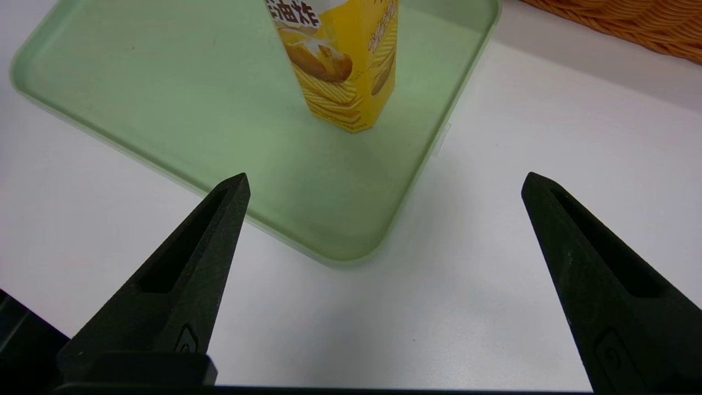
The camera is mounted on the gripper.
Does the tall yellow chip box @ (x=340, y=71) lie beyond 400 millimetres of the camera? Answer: No.
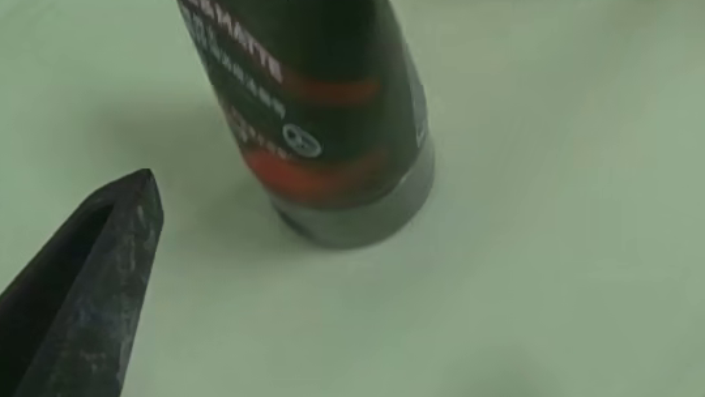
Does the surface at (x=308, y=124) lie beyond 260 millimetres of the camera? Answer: No.
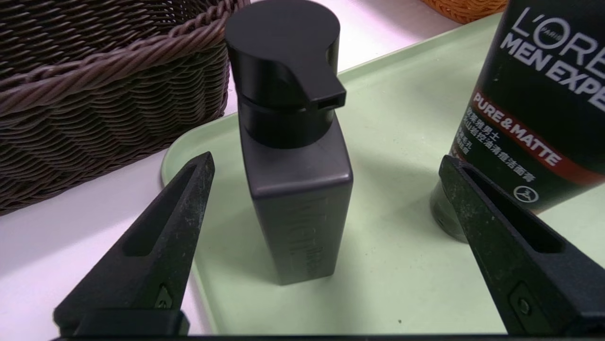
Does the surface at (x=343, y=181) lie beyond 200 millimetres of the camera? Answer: No.
